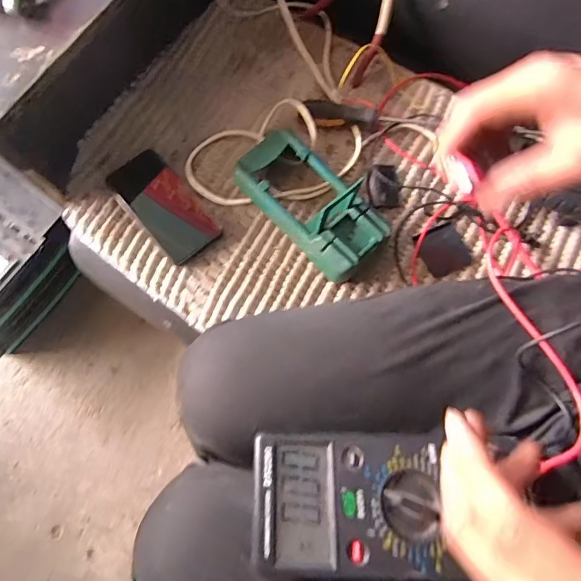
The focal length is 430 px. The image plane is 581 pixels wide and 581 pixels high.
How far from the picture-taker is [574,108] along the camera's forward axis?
10.41 inches

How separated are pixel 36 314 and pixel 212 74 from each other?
1.870ft

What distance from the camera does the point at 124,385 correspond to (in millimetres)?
867

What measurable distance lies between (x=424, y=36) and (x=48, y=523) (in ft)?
3.325

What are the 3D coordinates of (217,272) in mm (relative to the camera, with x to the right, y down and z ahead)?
(-94, -25, 537)

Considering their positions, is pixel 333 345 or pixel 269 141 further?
pixel 269 141

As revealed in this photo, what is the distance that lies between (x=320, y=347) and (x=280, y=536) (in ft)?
0.438

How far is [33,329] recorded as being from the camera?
2.824 ft

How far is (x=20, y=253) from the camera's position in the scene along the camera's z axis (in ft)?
2.390

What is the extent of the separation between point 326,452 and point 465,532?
12.5 cm

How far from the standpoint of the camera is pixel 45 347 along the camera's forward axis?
2.832ft

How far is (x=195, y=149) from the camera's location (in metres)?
0.583

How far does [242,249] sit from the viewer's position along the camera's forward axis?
54.8 centimetres

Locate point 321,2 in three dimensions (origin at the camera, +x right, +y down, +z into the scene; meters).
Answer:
(0.047, -0.434, 0.608)

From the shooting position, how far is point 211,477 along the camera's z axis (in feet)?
1.238

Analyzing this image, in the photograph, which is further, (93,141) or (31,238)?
(31,238)

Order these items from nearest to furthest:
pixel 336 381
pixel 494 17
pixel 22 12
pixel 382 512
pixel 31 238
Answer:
1. pixel 382 512
2. pixel 336 381
3. pixel 22 12
4. pixel 494 17
5. pixel 31 238

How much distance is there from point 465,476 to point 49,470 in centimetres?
83.7

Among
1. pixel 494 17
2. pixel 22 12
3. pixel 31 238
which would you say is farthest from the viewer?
pixel 31 238

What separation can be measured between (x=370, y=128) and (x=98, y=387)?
0.707 metres

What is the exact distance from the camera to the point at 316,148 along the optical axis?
578 millimetres

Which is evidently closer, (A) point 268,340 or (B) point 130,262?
(A) point 268,340

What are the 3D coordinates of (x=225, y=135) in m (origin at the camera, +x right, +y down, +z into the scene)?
(-0.093, -0.222, 0.585)
